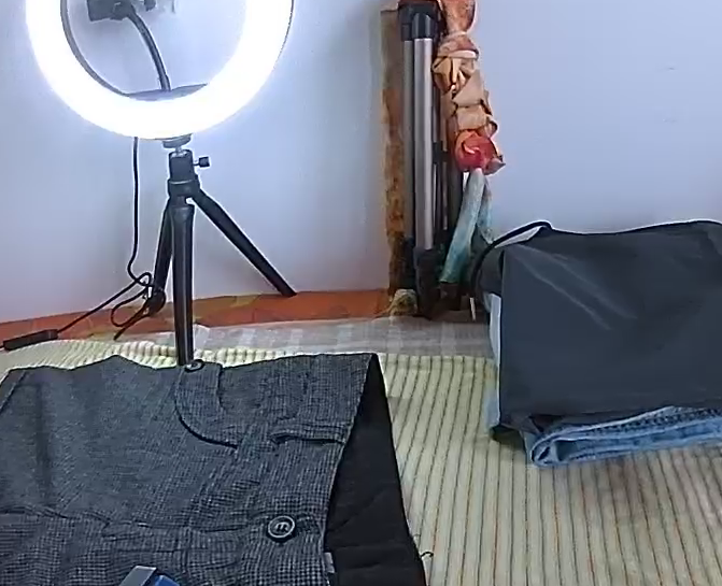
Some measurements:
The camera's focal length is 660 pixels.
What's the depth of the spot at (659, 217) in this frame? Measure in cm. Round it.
63 centimetres
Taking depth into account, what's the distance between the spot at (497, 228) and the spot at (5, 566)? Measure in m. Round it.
0.53 metres
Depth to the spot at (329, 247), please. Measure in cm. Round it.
69 centimetres
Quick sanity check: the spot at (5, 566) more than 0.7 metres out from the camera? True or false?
false
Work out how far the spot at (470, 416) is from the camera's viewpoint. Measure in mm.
475 millimetres
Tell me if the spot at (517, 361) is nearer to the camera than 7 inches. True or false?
false
